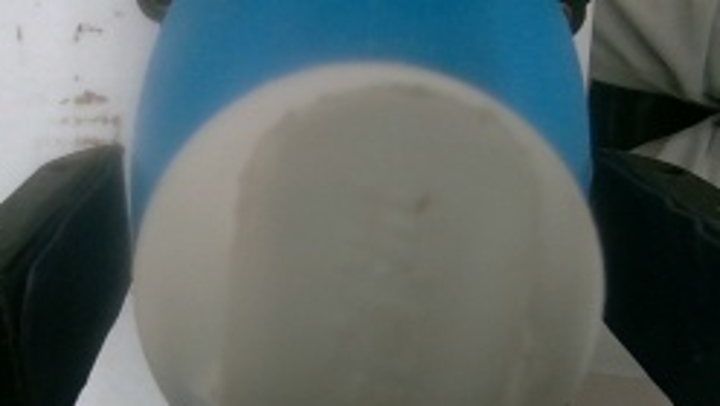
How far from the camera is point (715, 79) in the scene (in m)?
0.463

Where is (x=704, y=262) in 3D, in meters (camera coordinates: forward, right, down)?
(0.094, 0.047, 0.008)

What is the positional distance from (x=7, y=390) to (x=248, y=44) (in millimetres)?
57

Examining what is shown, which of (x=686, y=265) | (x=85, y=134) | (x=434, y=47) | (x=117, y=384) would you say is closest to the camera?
(x=434, y=47)

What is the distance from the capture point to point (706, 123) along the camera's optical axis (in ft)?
1.616

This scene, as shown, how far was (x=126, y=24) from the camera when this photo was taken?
292mm

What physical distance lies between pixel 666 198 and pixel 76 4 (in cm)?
28.0

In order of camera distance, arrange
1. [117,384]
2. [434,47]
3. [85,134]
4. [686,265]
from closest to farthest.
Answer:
[434,47] → [686,265] → [85,134] → [117,384]

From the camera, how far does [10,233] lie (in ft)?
0.280

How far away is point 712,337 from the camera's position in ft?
0.304

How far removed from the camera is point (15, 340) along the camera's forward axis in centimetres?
7.8

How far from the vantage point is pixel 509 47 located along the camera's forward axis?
6.4 cm

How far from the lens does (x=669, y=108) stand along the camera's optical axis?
0.533 meters

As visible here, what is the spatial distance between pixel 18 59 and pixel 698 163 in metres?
0.448

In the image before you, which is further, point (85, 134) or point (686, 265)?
point (85, 134)

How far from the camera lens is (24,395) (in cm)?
8.1

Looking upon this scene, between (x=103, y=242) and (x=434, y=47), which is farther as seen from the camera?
(x=103, y=242)

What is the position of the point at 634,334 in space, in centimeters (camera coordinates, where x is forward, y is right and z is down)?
(11.2, 4.5, 2.2)

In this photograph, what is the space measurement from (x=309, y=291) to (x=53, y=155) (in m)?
0.282

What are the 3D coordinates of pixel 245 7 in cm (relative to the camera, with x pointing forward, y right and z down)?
(6.3, -1.2, -2.0)

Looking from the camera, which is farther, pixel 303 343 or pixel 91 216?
pixel 91 216

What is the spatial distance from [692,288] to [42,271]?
0.302 feet
